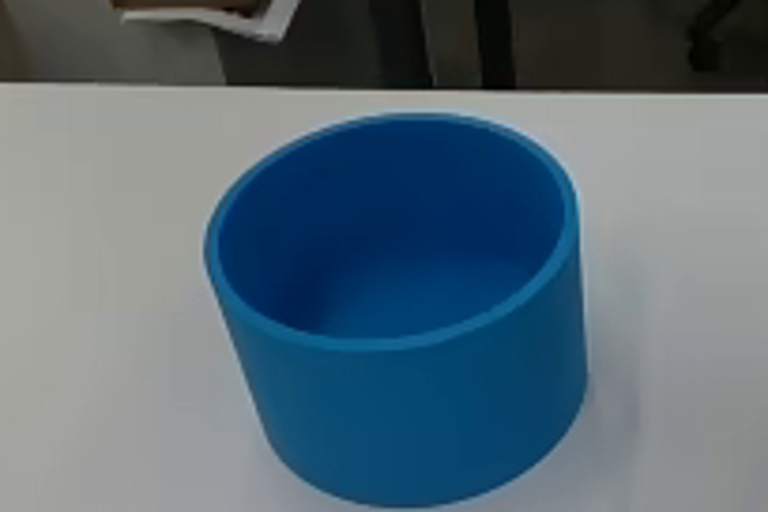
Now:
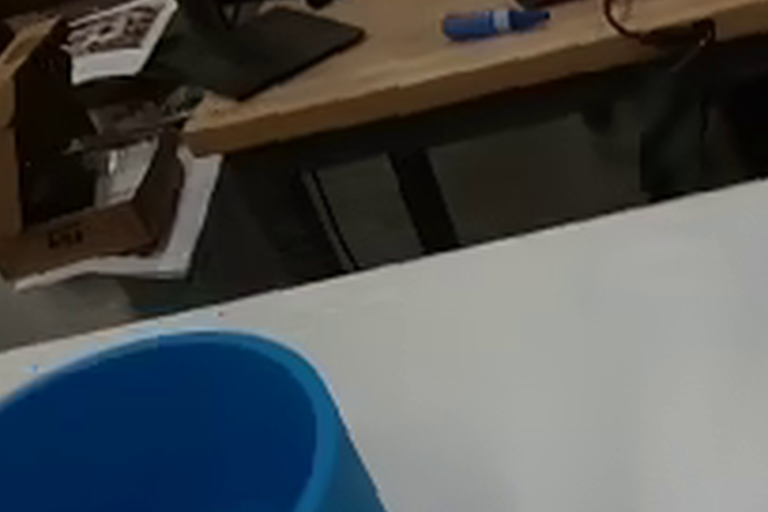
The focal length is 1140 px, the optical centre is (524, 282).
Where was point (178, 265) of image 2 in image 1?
[276, 31]
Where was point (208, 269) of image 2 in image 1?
[297, 43]
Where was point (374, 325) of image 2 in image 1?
[541, 141]
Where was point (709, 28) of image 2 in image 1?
out of view
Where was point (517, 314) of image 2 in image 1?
[659, 159]
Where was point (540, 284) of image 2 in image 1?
[678, 139]
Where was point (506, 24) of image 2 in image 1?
out of view
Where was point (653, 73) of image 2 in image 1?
out of view
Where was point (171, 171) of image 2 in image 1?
out of view
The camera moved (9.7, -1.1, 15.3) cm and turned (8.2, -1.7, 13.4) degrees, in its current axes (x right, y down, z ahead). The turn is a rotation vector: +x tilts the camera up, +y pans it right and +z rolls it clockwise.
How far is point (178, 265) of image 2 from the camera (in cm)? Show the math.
Match in image 1: (276, 31)
Lens distortion: small
With the camera's turn undone = (276, 31) rotated by (-8.2, 1.7, -13.4) degrees = (284, 256)
Shift in x = 284 - 178 = 106 px
Pixels from centre = 284 - 524 = -240 px
Depth = (focal length * move right - pixels from centre * move ahead) / shift = (1140 * 9.7 - (-240) * 15.3) / 106 = (11058 - (-3672)) / 106 = 14730 / 106 = 139.0 cm
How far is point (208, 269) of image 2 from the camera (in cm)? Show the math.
Match in image 1: (297, 43)
Lens distortion: small
With the camera's turn undone = (297, 43) rotated by (-8.2, 1.7, -13.4) degrees = (306, 262)
Shift in x = 306 - 208 = 98 px
Pixels from centre = 306 - 524 = -218 px
Depth = (focal length * move right - pixels from centre * move ahead) / shift = (1140 * 9.7 - (-218) * 15.3) / 98 = (11058 - (-3335.4)) / 98 = 14393.4 / 98 = 146.9 cm
